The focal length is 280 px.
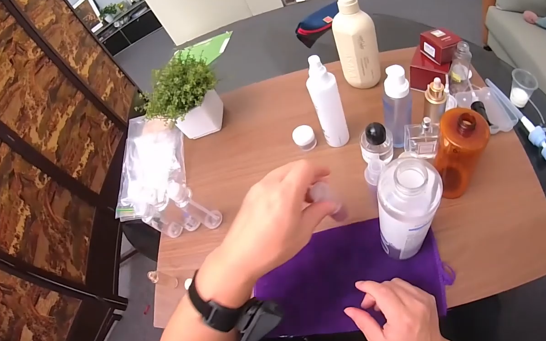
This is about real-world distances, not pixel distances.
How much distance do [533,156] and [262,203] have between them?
1.722 feet

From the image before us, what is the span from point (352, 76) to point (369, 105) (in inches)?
2.77

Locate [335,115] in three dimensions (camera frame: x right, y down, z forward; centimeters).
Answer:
(10.1, -9.1, 44.5)

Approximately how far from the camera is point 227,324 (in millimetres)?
268

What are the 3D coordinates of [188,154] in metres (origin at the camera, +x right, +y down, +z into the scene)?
(-0.200, -0.040, 0.640)

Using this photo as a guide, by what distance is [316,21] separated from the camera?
2.422 feet

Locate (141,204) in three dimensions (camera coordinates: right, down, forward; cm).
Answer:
(-23.6, 5.8, 45.9)

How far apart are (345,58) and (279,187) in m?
0.358

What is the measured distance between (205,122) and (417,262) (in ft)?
1.658

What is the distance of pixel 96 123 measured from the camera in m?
1.297

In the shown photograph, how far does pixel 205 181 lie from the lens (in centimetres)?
57.7

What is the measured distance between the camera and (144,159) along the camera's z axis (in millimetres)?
656

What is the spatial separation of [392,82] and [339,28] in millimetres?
169

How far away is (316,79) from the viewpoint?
38.5 centimetres

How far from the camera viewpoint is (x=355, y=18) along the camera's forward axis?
1.373 ft

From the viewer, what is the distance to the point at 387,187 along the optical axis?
0.234m

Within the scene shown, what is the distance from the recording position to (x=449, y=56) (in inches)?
17.33
